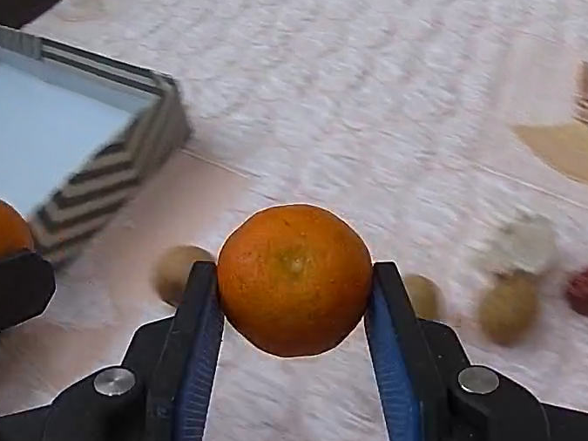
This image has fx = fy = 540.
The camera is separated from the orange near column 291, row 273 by 11 cm.
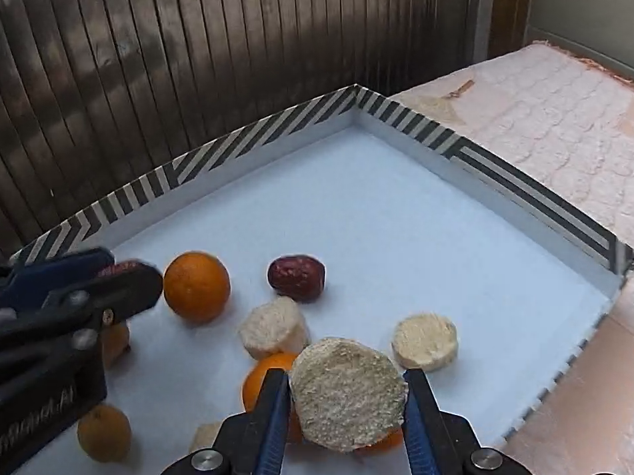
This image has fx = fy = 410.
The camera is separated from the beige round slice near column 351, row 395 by 11 cm.
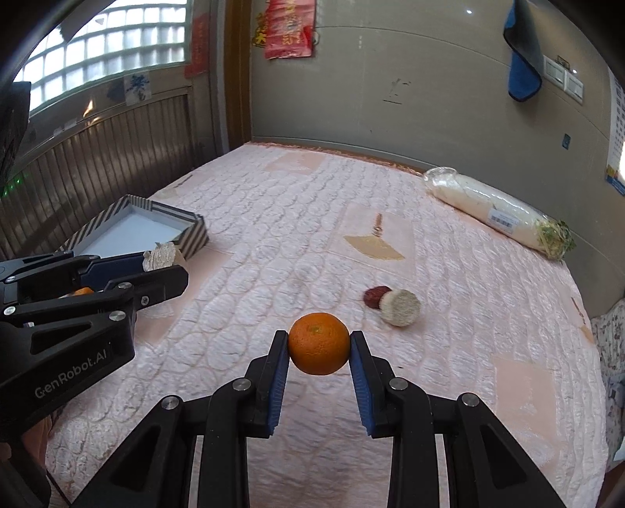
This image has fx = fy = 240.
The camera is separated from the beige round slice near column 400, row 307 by 19 cm.
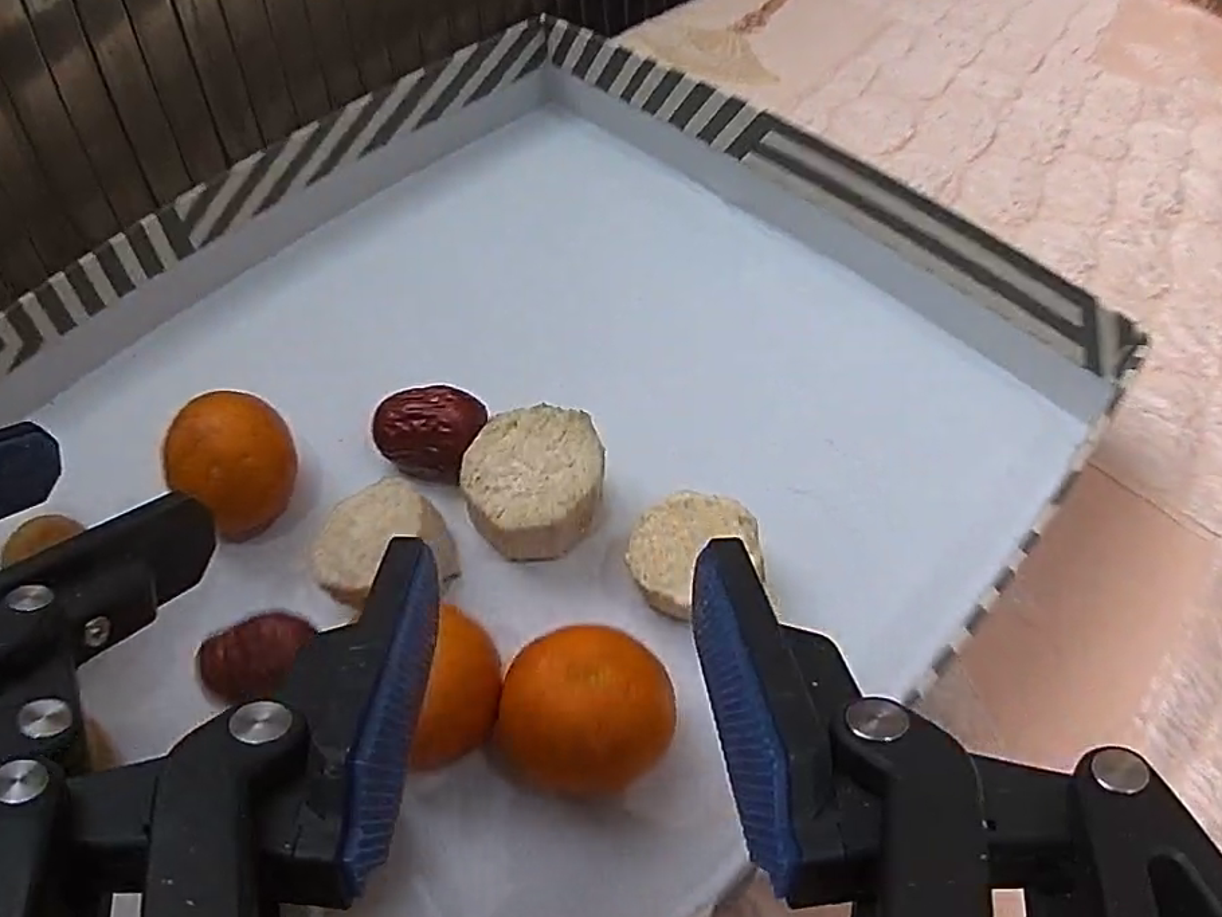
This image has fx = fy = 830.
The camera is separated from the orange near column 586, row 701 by 13 cm.
